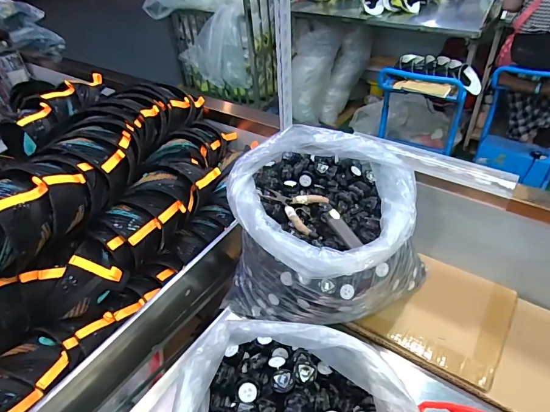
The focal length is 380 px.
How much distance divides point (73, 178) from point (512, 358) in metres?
0.754

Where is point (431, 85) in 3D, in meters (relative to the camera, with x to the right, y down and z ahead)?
(0.749, -0.577, 1.798)

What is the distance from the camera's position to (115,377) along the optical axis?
0.580 m

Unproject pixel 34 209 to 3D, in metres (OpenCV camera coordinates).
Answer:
(-0.308, 0.005, 0.481)

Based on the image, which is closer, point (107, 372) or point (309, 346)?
point (309, 346)

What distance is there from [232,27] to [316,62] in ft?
1.977

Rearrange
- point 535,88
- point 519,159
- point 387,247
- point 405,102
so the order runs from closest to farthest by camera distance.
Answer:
point 387,247, point 535,88, point 519,159, point 405,102

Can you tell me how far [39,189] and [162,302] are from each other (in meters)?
0.243

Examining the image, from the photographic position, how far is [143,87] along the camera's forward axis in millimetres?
755

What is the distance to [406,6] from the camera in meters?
2.036

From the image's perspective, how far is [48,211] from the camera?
49.2cm

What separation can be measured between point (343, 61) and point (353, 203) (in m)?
2.314

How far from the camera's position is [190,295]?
2.172ft

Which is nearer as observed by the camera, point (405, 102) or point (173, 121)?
point (173, 121)

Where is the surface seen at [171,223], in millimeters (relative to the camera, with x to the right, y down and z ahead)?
(-170, 29, 618)

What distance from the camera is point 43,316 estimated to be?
54.4 centimetres

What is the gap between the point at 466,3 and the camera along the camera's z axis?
229.2cm

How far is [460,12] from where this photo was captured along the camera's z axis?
2.329m

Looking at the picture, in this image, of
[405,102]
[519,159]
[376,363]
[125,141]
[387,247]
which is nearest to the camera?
[376,363]

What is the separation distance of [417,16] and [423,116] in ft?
1.848

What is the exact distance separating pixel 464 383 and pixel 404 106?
6.695 feet

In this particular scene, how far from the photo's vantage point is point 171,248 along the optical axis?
25.57 inches

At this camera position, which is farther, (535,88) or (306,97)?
(306,97)
